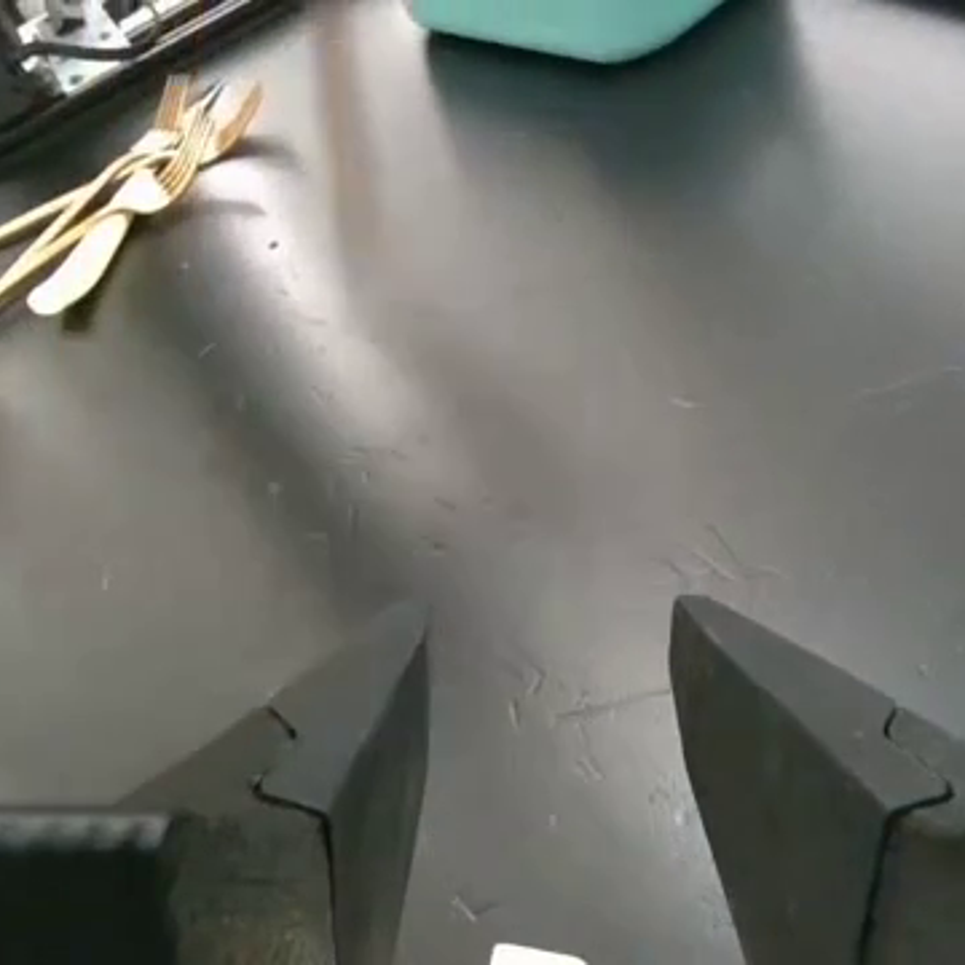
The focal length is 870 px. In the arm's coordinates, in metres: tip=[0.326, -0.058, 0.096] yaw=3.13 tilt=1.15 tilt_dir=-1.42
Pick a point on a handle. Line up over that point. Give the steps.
Handle: pixel (71, 282)
Going straight down, the gripper lands at: (676, 890)
Gap right in the image ≈ -0.232 m
Gap up in the image ≈ 0.287 m
Image right, in the arm's axes = (cos(yaw), sin(yaw)) = (cos(3.13), sin(3.13)) = (-1.000, 0.012)
Image up, in the arm's axes = (-sin(yaw), cos(yaw)) = (-0.012, -1.000)
Move = gap right * image right + gap up * image up = -0.232 * (-1.000, 0.012) + 0.287 * (-0.012, -1.000) = (0.229, -0.290) m
Target = tip + move = (0.326, -0.058) + (0.229, -0.290) = (0.555, -0.348) m
Distance to move = sqrt(0.229^2 + (-0.290)^2) = 0.370 m
Already lined up (within 0.02 m)? 0.370 >= 0.02, so no
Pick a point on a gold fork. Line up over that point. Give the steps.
Gold fork: pixel (154, 191)
Going straight down, the gripper lands at: (676, 890)
Gap right in the image ≈ -0.202 m
Gap up in the image ≈ 0.349 m
Image right, in the arm's axes = (cos(yaw), sin(yaw)) = (cos(3.13), sin(3.13)) = (-1.000, 0.012)
Image up, in the arm's axes = (-sin(yaw), cos(yaw)) = (-0.012, -1.000)
Move = gap right * image right + gap up * image up = -0.202 * (-1.000, 0.012) + 0.349 * (-0.012, -1.000) = (0.198, -0.351) m
Target = tip + move = (0.326, -0.058) + (0.198, -0.351) = (0.524, -0.409) m
Distance to move = sqrt(0.198^2 + (-0.351)^2) = 0.403 m
Already lined up (within 0.02 m)? 0.403 >= 0.02, so no
